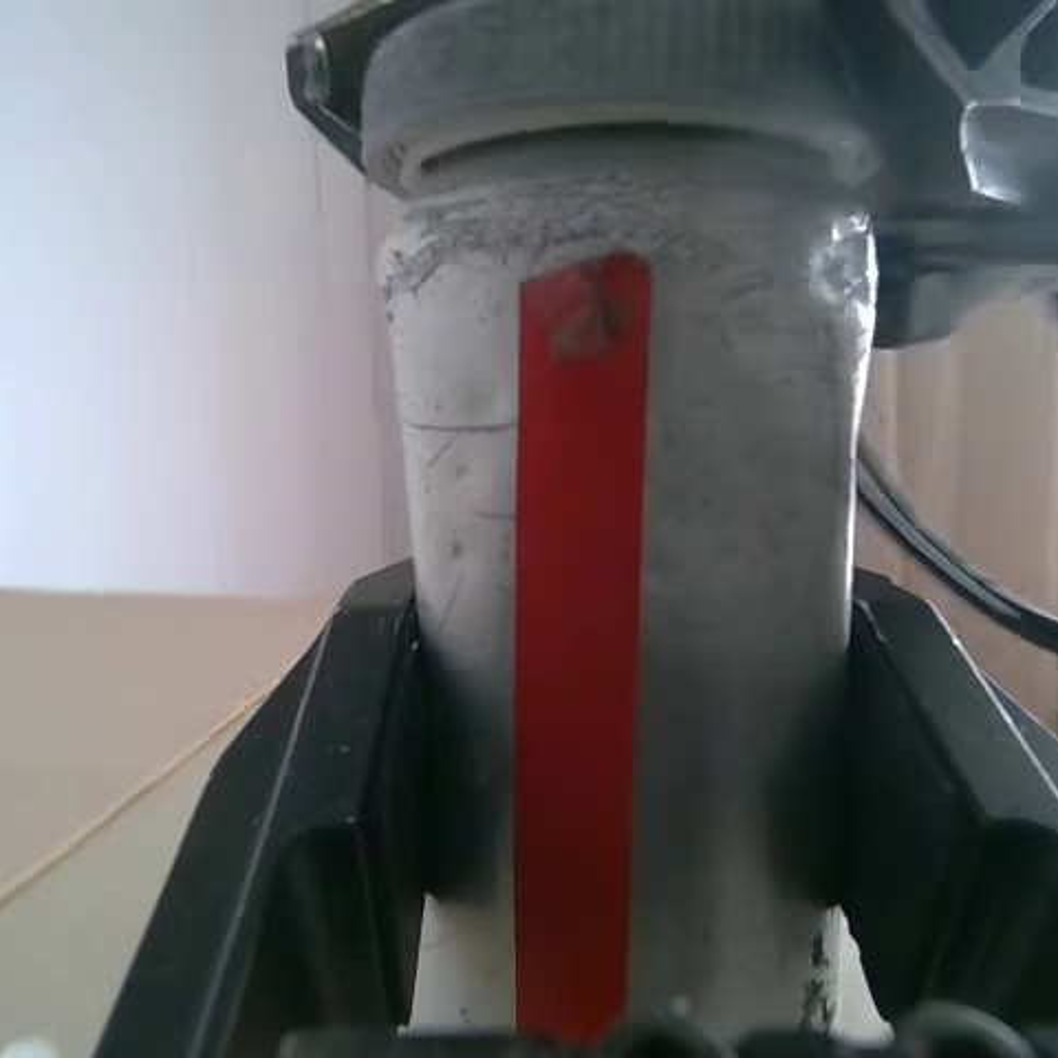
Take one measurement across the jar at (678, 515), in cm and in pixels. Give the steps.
Physical size ≈ 3.6 cm
Edge pixels: (412, 526), (852, 508)
Apparent size = √((852 - 412)² + (526 - 508)²) = 440 px
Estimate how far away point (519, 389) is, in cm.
6.3
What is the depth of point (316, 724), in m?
0.065
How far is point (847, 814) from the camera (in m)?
0.074
